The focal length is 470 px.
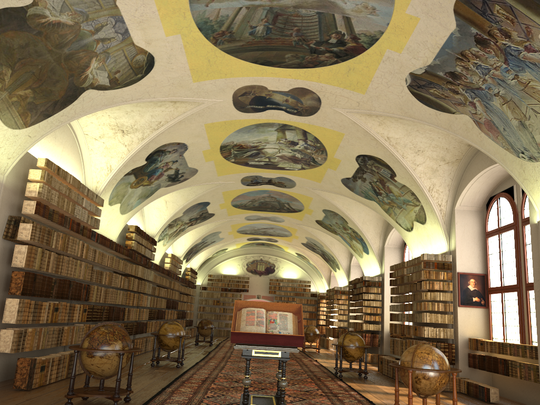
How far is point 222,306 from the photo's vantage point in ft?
126

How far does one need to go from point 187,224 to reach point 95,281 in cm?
1104

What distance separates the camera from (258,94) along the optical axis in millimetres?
12460

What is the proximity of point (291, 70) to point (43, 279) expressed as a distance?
7.43m

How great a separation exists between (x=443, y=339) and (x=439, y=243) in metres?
2.96

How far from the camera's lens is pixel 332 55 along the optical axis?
407 inches

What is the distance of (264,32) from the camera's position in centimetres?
976

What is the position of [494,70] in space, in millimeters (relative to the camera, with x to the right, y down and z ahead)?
(4130, -2597, 8586)

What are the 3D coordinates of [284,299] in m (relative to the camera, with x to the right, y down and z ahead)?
(1.18, 7.10, 37.95)

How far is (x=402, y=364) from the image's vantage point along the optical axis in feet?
28.0

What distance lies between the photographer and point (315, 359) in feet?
68.4

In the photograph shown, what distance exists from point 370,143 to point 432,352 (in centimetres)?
714

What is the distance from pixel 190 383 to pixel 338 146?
839cm

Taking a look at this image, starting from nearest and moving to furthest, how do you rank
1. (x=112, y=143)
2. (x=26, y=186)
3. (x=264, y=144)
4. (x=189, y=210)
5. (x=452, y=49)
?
(x=452, y=49)
(x=26, y=186)
(x=112, y=143)
(x=264, y=144)
(x=189, y=210)

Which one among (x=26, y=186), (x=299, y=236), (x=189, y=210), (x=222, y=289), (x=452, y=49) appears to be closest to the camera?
(x=452, y=49)

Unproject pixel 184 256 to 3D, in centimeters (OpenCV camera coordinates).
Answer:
(-555, 290, 3028)

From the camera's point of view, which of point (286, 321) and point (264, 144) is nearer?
point (286, 321)

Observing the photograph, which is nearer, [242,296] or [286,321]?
[286,321]

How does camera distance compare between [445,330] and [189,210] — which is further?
[189,210]

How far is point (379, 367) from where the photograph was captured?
656 inches

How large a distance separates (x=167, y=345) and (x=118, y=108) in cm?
730

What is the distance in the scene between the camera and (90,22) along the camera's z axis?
27.2 feet

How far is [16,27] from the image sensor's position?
749 cm
